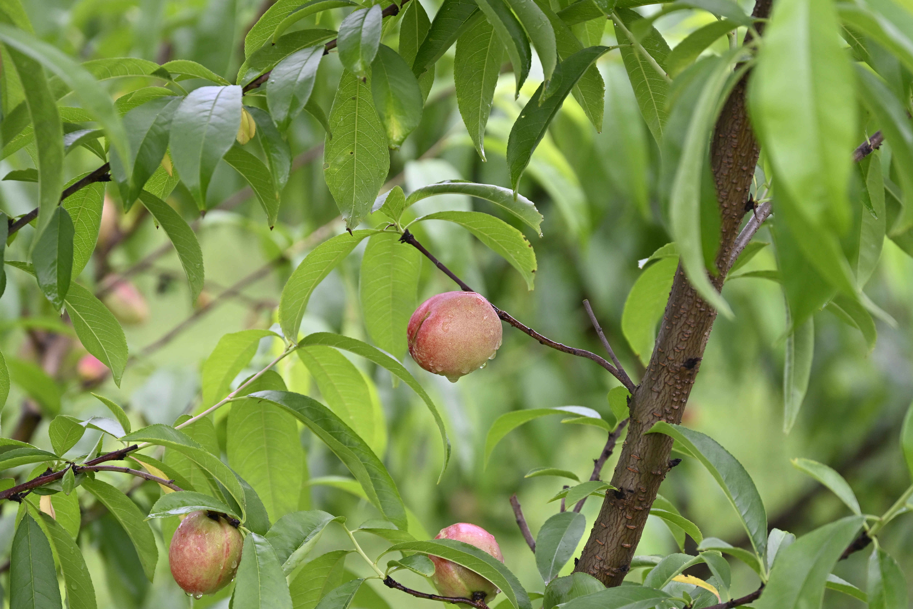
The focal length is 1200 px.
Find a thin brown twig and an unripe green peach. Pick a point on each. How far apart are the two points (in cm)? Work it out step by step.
Thin brown twig: pixel (517, 323), depth ≈ 60.1 cm
Unripe green peach: pixel (454, 333), depth ≈ 60.4 cm
Offset in the image plane ≈ 3.2 cm
Depth offset = 60.4 - 60.1 = 0.3 cm
Total distance = √(offset in the image plane² + depth offset²) = √(3.2² + 0.3²) = 3.2 cm
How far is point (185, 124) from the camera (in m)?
0.497
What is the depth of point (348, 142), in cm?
56.8
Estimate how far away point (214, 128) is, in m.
0.496
